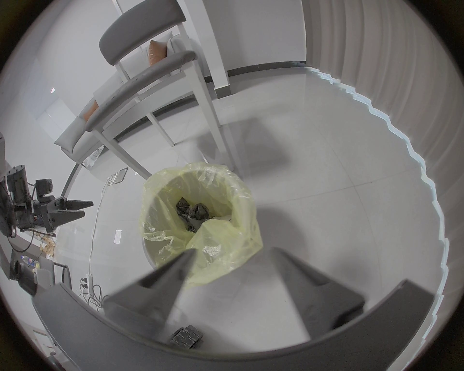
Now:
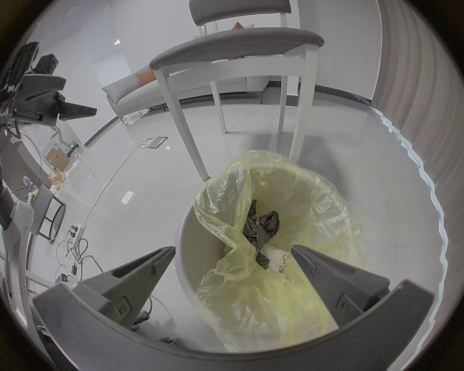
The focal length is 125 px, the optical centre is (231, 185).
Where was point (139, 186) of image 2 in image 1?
[120, 219]
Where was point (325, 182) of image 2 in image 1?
[220, 169]
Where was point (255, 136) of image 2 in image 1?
[199, 138]
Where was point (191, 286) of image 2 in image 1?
[154, 262]
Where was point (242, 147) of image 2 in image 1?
[191, 152]
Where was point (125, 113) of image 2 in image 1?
[84, 157]
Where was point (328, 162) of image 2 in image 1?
[265, 138]
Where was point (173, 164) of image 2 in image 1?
[139, 190]
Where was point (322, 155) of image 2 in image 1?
[259, 133]
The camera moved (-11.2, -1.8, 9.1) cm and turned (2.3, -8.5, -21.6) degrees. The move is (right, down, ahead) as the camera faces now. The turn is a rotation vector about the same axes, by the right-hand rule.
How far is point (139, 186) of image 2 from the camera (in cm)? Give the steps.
Same point in image 1: (120, 219)
Lens distortion: too large to triangulate
Depth by eye ≈ 58.2 cm
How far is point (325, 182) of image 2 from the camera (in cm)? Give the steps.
Same point in image 1: (220, 169)
Lens distortion: too large to triangulate
Depth by eye ≈ 15.7 cm
